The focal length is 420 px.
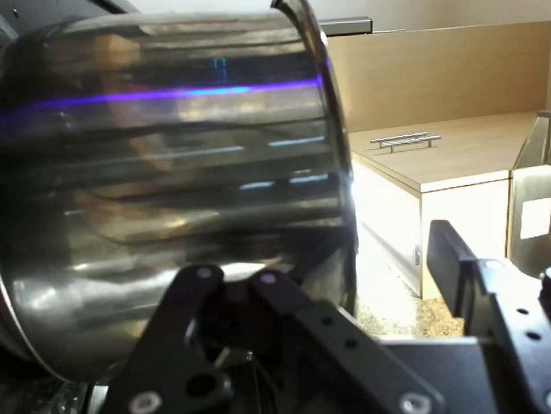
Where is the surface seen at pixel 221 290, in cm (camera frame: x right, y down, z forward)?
(-1.5, 2.4, 12.2)

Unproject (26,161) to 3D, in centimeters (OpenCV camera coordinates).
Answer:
(-8.1, -1.5, 14.7)

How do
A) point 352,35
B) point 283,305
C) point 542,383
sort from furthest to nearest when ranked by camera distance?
point 352,35 → point 283,305 → point 542,383

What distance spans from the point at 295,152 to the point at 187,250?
5.1 cm

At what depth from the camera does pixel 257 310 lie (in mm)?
112

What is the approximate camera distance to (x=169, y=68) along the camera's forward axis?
15.1 cm

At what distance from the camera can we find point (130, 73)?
0.492 ft

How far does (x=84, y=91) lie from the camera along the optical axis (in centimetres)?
14.9

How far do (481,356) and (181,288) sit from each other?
0.249ft

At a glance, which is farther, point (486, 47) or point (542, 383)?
point (486, 47)

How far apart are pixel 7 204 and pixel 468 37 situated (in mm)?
1853

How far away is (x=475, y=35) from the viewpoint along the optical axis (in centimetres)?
163.7

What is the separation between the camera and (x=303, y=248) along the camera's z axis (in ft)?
0.500

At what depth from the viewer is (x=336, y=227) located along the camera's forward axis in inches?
6.01

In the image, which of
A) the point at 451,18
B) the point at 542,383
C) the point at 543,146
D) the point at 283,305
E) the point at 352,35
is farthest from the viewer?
the point at 451,18

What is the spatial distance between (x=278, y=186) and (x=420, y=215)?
2.746 ft

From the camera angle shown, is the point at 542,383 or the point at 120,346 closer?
the point at 542,383

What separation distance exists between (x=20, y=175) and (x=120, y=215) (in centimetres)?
3.5

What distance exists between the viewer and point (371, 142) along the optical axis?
134.7 cm

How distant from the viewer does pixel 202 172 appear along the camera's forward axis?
0.480 ft

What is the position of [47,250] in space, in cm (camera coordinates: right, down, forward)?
(-7.5, 1.4, 14.8)

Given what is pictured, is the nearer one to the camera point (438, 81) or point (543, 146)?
point (543, 146)

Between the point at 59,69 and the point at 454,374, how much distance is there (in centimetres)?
15.3
